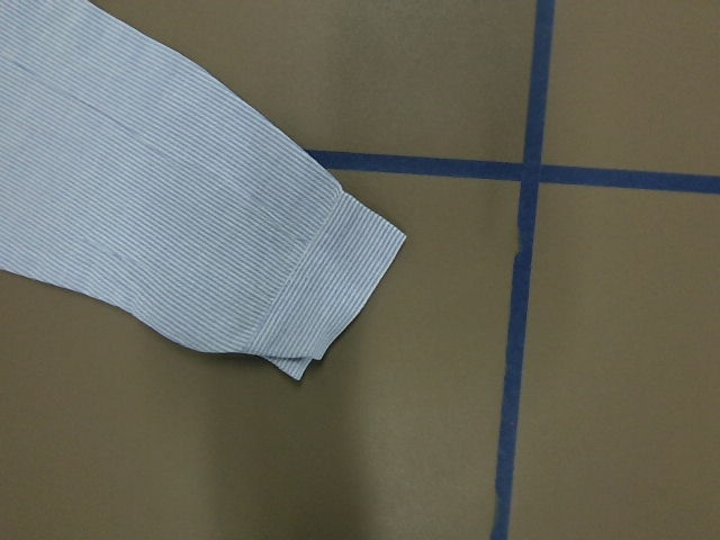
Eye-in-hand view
Question: Let me know the depth of the surface at <440, 266>.
(A) 89.2 cm
(B) 155.1 cm
(C) 51.3 cm
(D) 29.5 cm
Answer: (D) 29.5 cm

Question: Let me know whether the surface at <19, 401> is farther from the camera than 10 cm.
(A) No
(B) Yes
Answer: (B) Yes

Question: What's the length of the vector from the surface at <529, 129> to the surface at <63, 107>?
(A) 10.9 cm
(B) 26.5 cm
(C) 17.0 cm
Answer: (B) 26.5 cm

